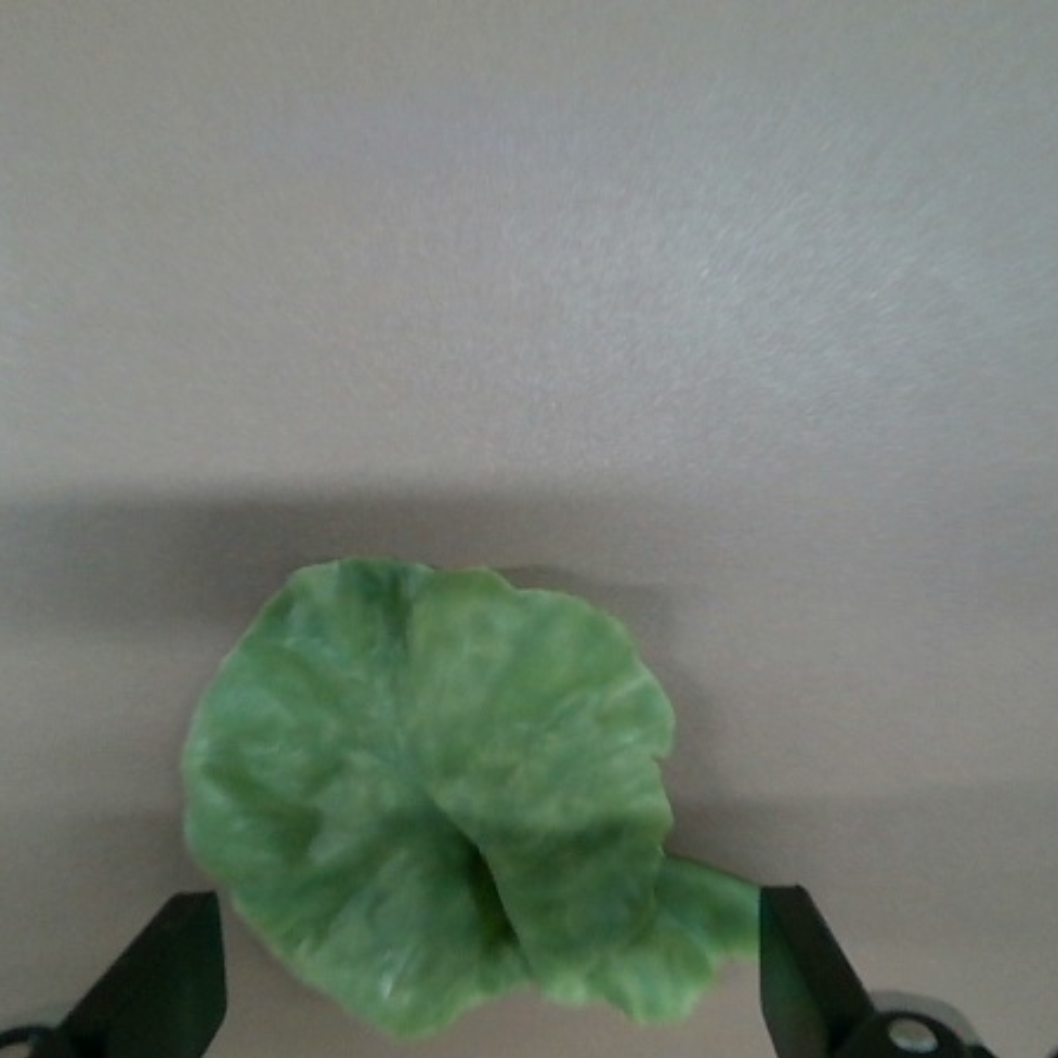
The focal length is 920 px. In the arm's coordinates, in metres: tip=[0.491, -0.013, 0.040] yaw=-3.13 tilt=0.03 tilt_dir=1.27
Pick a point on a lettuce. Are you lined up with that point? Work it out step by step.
Lettuce: pixel (433, 792)
Spot straight below the gripper: (503, 825)
Gap right in the picture ≈ -0.015 m
Gap up in the picture ≈ 0.007 m
Picture right, in the arm's axes = (cos(yaw), sin(yaw)) = (cos(-3.13), sin(-3.13)) = (-1.000, -0.012)
Picture up, in the arm's axes = (-sin(yaw), cos(yaw)) = (0.012, -1.000)
Move = gap right * picture right + gap up * picture up = -0.015 * (-1.000, -0.012) + 0.007 * (0.012, -1.000) = (0.015, -0.007) m
Target = tip + move = (0.491, -0.013) + (0.015, -0.007) = (0.506, -0.020) m
Length of the move = sqrt(0.015^2 + (-0.007)^2) = 0.017 m
Lined up (within 0.02 m)? 0.017 < 0.02, so yes
